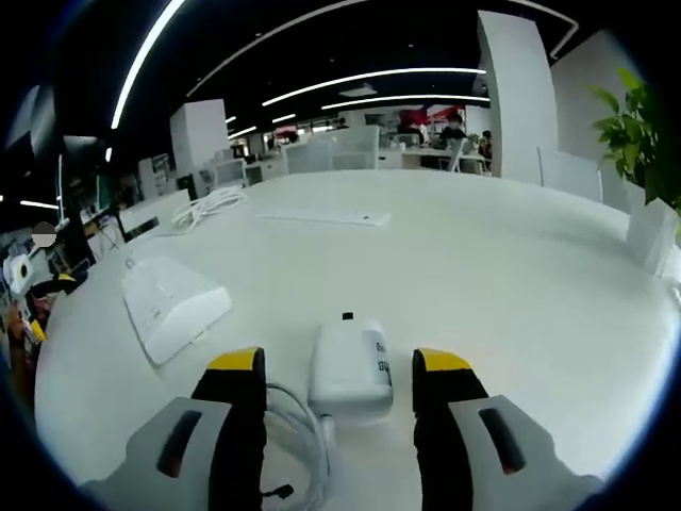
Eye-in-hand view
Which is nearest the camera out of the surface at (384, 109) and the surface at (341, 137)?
The surface at (341, 137)
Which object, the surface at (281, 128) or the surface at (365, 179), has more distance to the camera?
The surface at (281, 128)
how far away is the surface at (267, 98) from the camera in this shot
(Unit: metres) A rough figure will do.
Approx. 3.9 m
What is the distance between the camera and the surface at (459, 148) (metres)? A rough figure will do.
Approx. 1.4 m
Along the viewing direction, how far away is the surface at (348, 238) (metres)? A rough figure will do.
Approx. 0.3 m
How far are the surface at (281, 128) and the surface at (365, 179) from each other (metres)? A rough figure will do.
Approx. 4.8 m
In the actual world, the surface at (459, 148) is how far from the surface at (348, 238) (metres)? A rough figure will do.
Approx. 1.7 m
